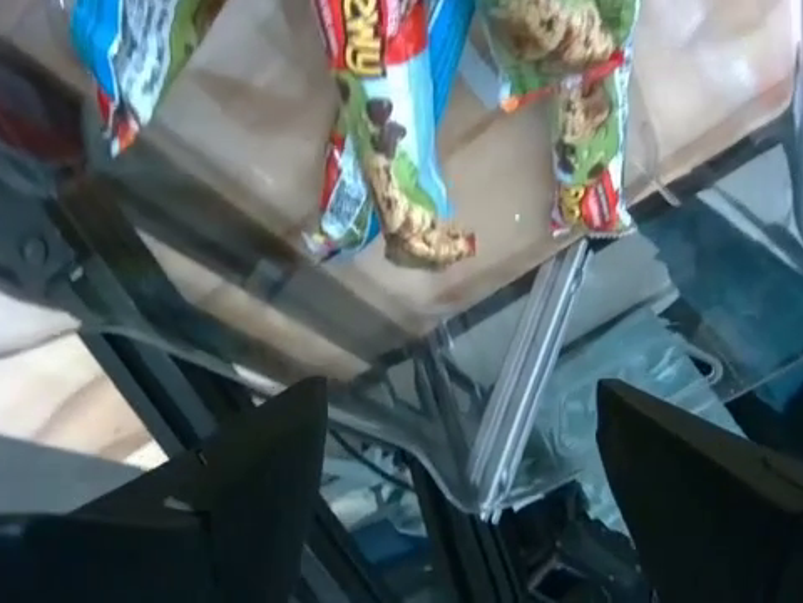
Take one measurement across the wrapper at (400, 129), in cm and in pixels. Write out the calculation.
Real size ≈ 2.6 cm
Endpoints: (346, 141), (433, 123)
Apparent size = √((433 - 346)² + (141 - 123)²) = 89 px
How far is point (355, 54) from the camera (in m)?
0.14
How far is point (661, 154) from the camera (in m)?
0.26
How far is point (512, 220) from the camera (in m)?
0.26
